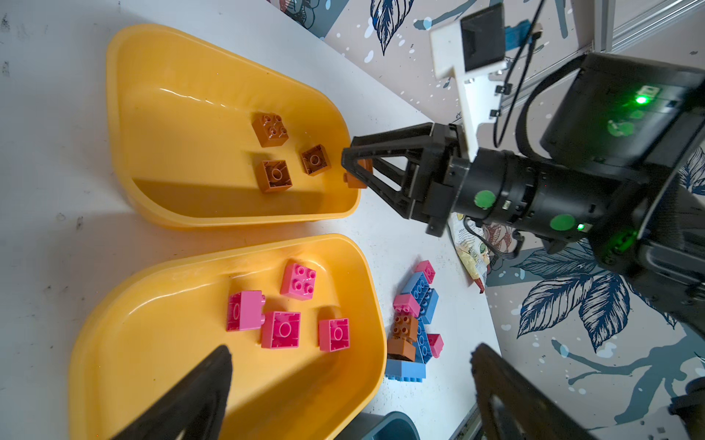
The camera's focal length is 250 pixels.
Prompt: Give me the in-plane correction for aiming the gripper at the small brown lego at (268, 125).
1) right by 102 millimeters, up by 42 millimeters
2) left by 102 millimeters, down by 42 millimeters
3) left by 102 millimeters, up by 42 millimeters
4) right by 102 millimeters, down by 42 millimeters
Response: 3

Prompt: Q: lateral offset of the studded pink cube at (299, 277) from the end effector's fingertips.
1) left by 58 millimeters
2) right by 58 millimeters
Response: 1

Prompt: If I wanted my jaws lined up with the pink lego at (246, 303), how far would I slide sideways?
1) left by 93 millimeters
2) right by 93 millimeters
Response: 1

Prompt: depth of the small brown lego at (268, 125)
1) 74 millimeters
2) 150 millimeters
3) 307 millimeters
4) 36 millimeters
Response: 3

